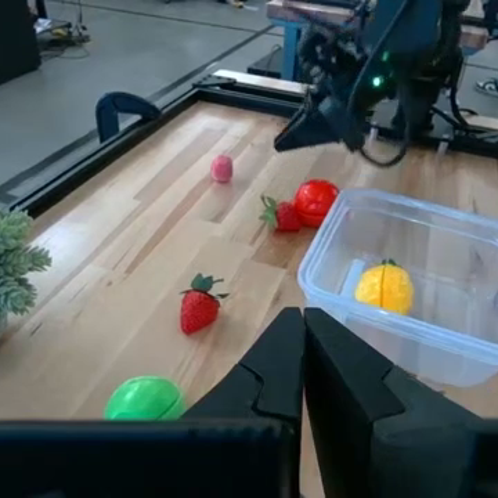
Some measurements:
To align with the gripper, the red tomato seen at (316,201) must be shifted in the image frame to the left.
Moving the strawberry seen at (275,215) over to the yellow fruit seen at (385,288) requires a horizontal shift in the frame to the right.
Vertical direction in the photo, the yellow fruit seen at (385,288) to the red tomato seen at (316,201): up.
